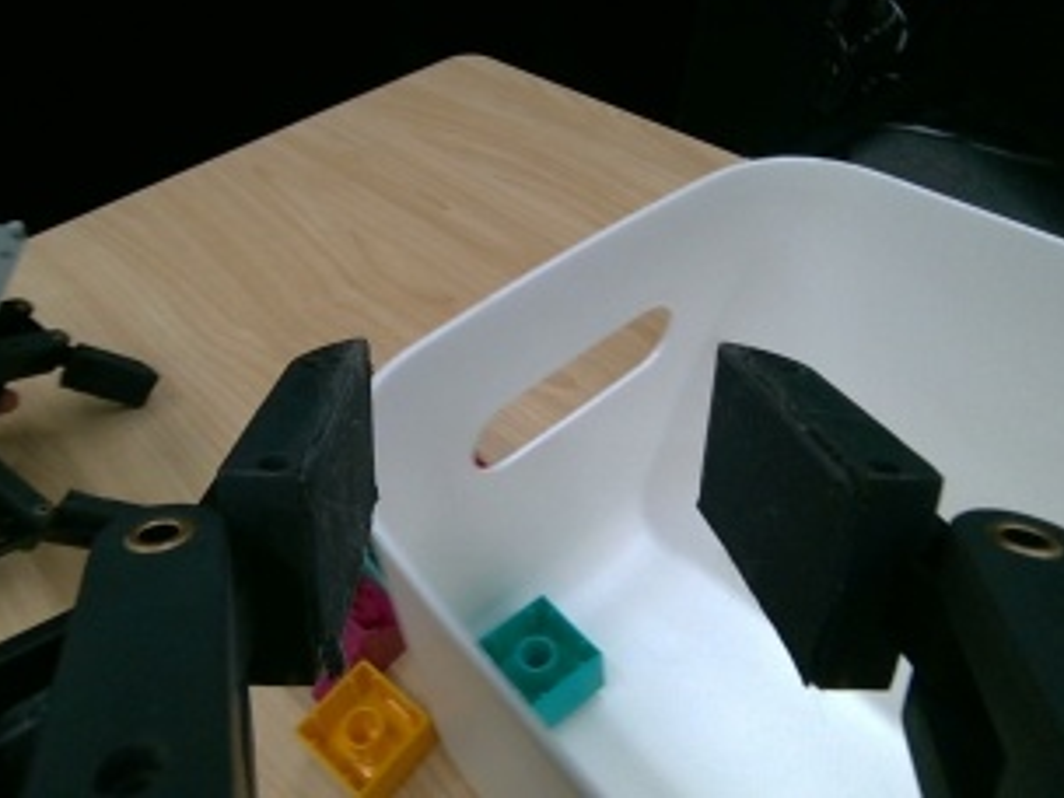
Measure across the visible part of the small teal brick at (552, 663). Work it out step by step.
Actual span ≈ 3.4 cm
Endpoints: (512, 616), (582, 699)
Span in the image = √((582 - 512)² + (699 - 616)²) = 109 px
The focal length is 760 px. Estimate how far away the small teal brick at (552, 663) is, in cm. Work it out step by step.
Depth = focal length · actual span / span in the image = 760 · 3.4 / 109 = 23.7 cm
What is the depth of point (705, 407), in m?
0.29
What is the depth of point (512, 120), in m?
0.57
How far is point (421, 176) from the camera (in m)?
0.52
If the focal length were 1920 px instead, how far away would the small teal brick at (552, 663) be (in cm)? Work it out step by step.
Depth = focal length · actual span / span in the image = 1920 · 3.4 / 109 = 59.9 cm
